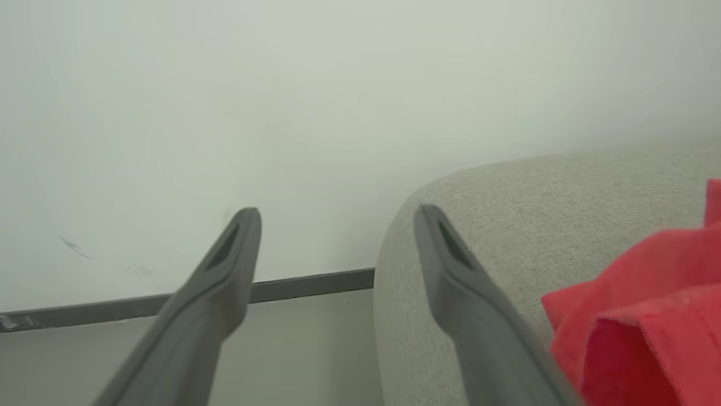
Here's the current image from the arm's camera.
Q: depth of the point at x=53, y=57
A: 0.429m.
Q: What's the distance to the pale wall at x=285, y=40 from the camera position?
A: 0.455m.
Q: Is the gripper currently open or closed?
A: The gripper is open.
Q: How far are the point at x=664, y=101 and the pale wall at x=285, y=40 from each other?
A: 0.504m.
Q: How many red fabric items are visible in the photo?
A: There is one red fabric item visible.
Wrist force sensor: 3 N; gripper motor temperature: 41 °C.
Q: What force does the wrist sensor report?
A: 3 N
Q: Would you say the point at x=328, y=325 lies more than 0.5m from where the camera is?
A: Yes.
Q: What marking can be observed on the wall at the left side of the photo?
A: Small dark scuff marks
